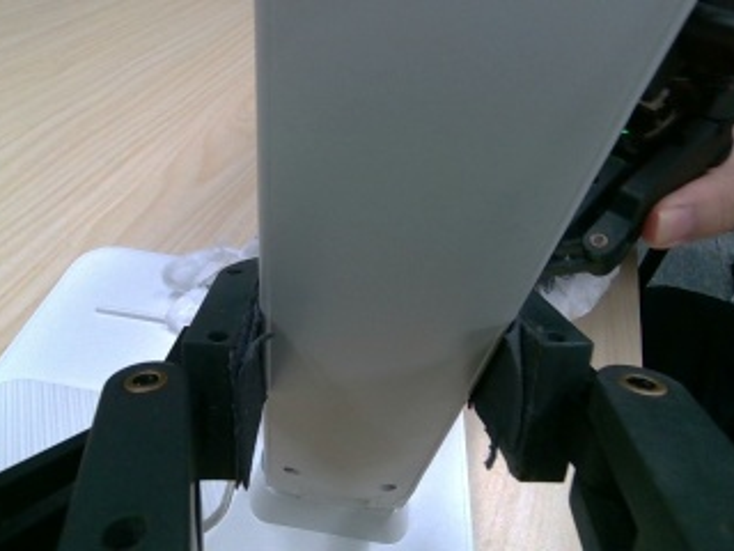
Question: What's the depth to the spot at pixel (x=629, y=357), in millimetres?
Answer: 233 mm.

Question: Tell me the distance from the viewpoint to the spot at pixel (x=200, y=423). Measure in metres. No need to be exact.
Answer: 0.07 m.

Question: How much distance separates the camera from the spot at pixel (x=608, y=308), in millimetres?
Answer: 254 mm.

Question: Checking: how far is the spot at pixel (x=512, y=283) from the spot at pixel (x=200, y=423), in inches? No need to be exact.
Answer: 2 in.

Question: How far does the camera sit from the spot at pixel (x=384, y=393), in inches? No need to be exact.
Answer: 4 in.

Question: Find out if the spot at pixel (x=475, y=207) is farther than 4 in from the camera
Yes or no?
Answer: No.

